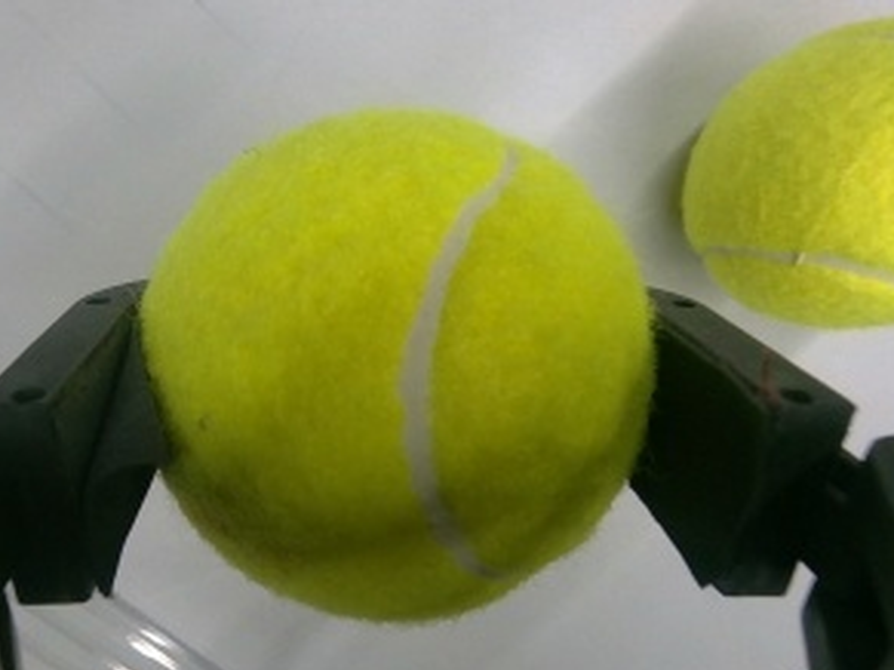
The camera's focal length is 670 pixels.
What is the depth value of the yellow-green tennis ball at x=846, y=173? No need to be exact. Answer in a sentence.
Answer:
The estimated depth of the yellow-green tennis ball at x=846, y=173 from the camera is 13 cm.
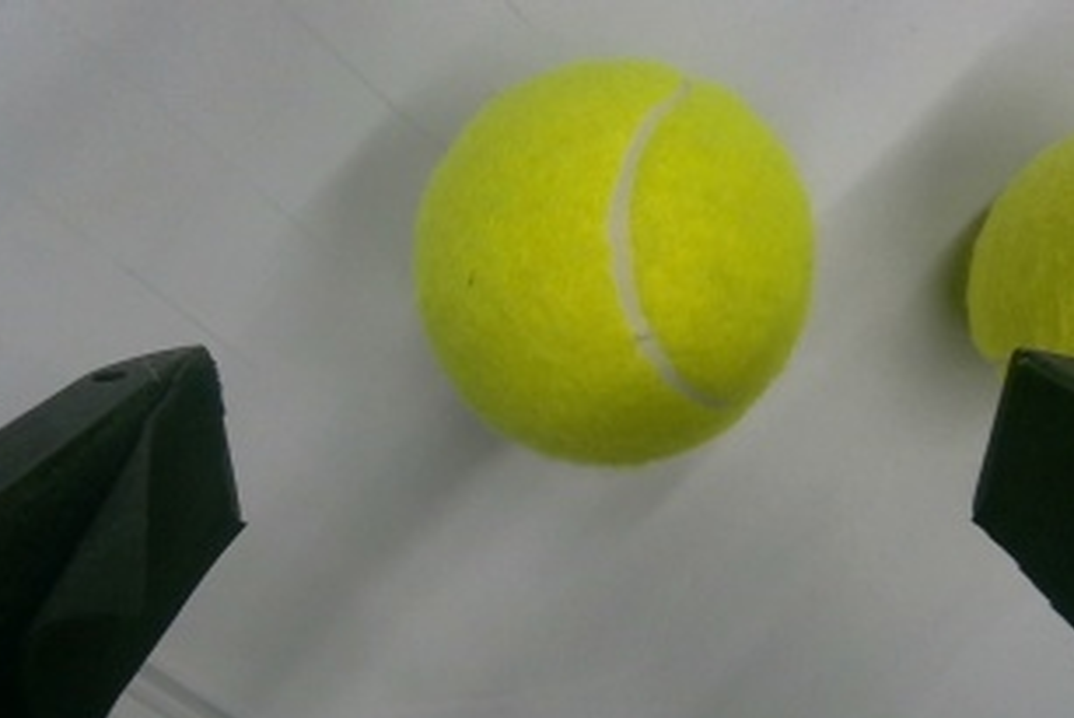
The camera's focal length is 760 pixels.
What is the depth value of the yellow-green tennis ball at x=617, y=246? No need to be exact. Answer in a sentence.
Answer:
The estimated depth of the yellow-green tennis ball at x=617, y=246 from the camera is 10 cm.
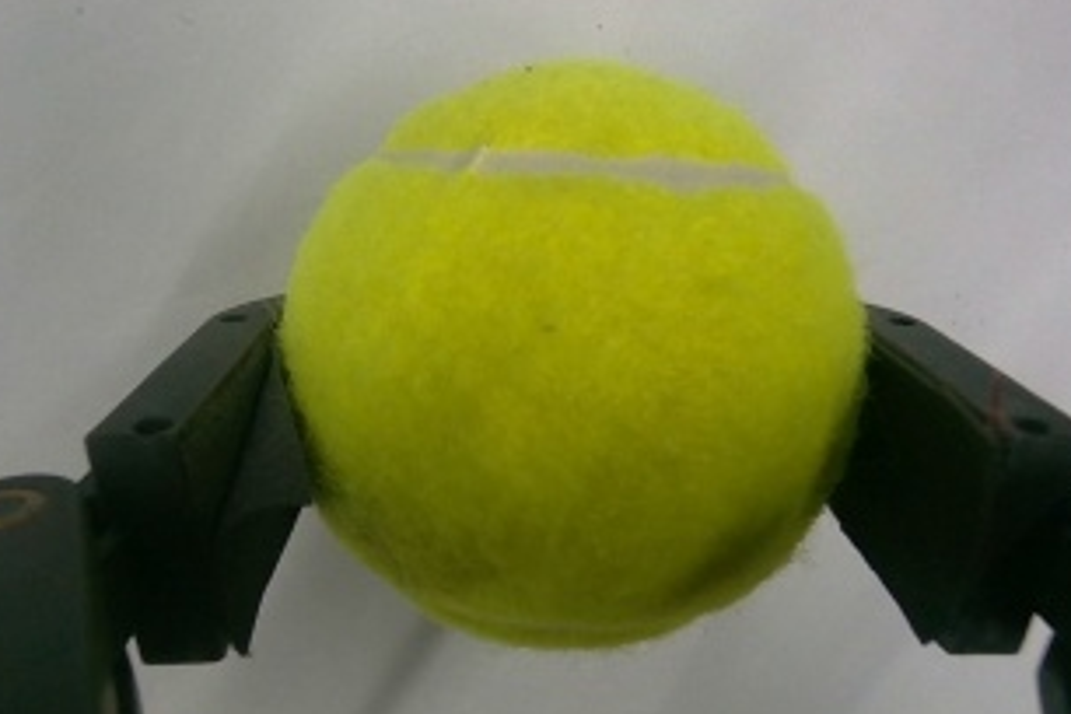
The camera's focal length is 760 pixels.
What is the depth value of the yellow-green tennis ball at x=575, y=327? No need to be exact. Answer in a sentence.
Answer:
The estimated depth of the yellow-green tennis ball at x=575, y=327 from the camera is 7 cm.
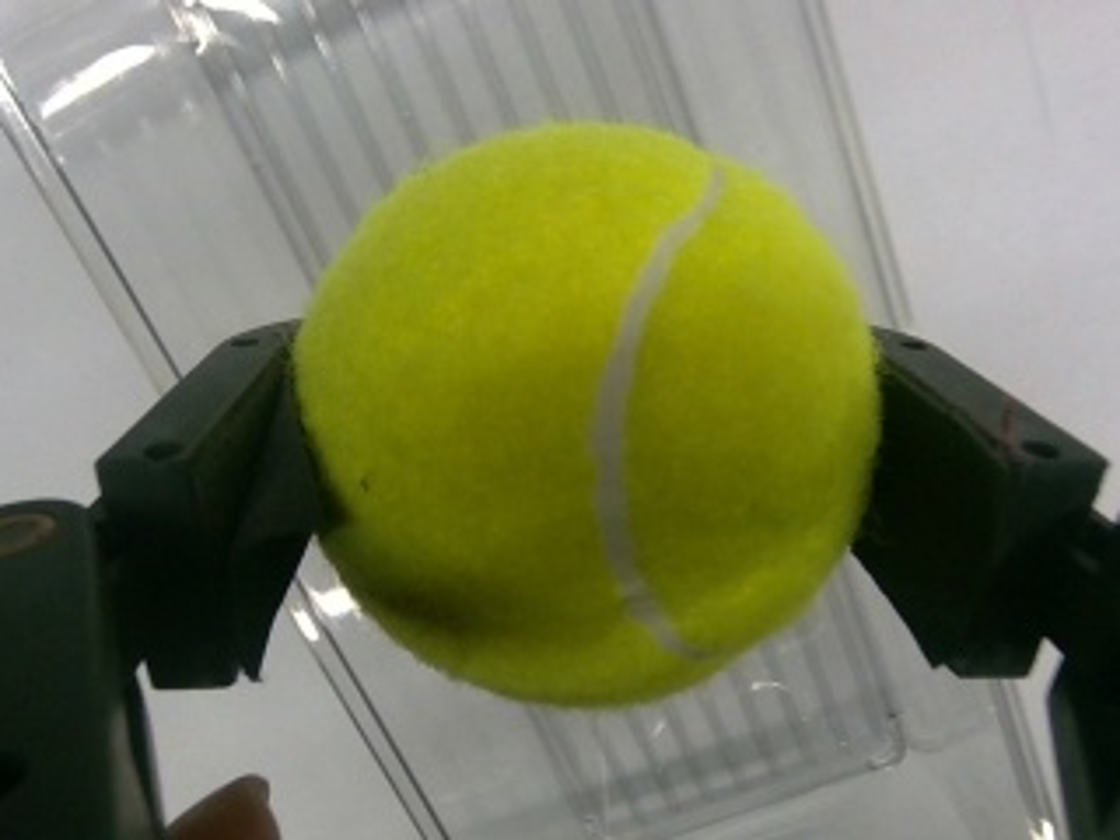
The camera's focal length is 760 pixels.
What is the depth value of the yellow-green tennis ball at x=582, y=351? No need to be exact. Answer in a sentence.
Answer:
The estimated depth of the yellow-green tennis ball at x=582, y=351 from the camera is 8 cm.
